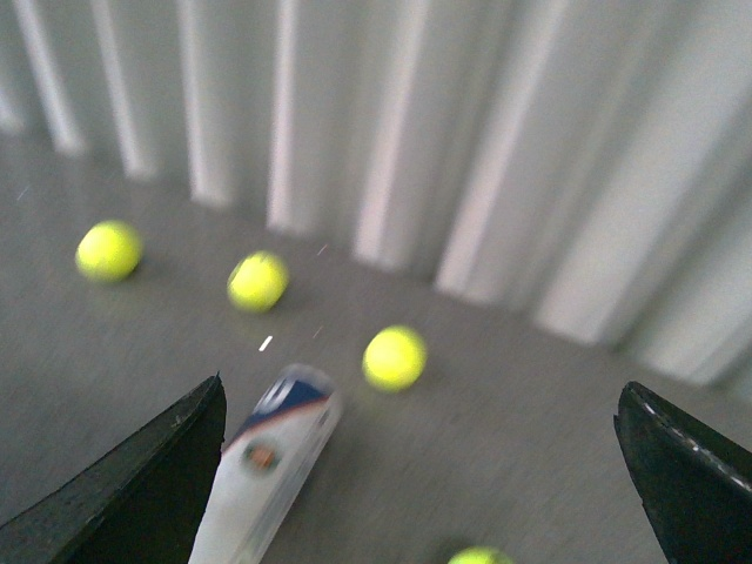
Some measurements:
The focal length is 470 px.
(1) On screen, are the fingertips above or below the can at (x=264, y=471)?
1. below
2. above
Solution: 2
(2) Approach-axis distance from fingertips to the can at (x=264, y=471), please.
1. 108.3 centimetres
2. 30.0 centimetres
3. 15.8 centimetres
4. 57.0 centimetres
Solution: 3
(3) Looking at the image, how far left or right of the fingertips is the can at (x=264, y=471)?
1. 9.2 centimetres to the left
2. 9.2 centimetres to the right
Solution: 1
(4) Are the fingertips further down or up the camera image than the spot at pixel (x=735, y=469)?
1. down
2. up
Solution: 2
